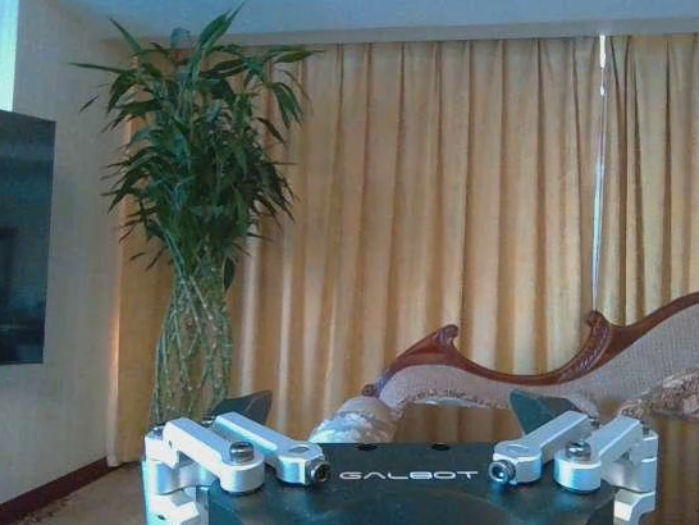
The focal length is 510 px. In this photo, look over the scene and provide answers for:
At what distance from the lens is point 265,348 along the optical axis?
2.60 metres

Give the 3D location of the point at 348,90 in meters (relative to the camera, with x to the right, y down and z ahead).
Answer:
(0.000, -0.894, 2.652)

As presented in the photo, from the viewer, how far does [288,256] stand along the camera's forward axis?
2632mm

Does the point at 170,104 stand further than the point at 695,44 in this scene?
No

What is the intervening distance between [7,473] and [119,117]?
1.55m

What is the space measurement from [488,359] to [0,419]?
83.94 inches

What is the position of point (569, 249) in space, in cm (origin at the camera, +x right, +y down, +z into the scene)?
(105.9, -6.4, 238.4)

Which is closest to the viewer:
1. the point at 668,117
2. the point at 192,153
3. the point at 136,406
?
the point at 192,153

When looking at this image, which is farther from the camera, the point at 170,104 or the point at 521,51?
the point at 521,51

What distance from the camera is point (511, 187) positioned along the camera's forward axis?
247.7 centimetres

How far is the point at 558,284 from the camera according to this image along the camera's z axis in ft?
7.81

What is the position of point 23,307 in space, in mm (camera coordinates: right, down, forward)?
(-1215, 171, 1901)

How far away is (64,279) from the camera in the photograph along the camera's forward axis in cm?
239.1

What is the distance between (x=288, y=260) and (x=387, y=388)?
3.176 feet

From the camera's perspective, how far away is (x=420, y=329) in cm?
248.6

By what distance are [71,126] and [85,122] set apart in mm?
104

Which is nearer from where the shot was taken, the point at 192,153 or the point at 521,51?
the point at 192,153

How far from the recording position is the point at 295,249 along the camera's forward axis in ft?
8.63

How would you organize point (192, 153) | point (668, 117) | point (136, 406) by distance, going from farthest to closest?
point (136, 406), point (668, 117), point (192, 153)

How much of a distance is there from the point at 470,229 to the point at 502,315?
45.2cm

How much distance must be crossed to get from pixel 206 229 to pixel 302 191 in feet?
2.58

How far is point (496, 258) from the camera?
2456 millimetres

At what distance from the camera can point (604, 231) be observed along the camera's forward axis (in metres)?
2.37
